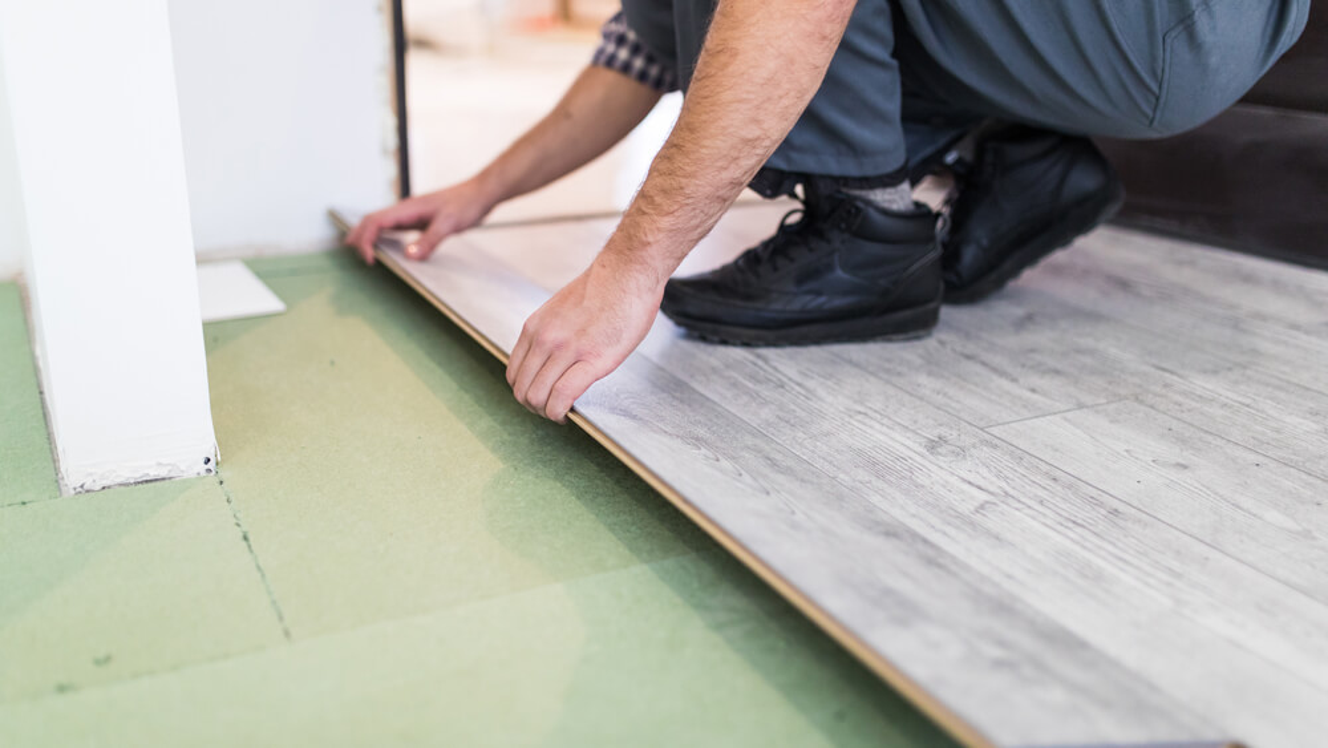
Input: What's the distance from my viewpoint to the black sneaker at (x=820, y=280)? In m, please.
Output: 1.46
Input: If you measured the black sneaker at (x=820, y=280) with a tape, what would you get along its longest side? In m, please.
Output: 0.27
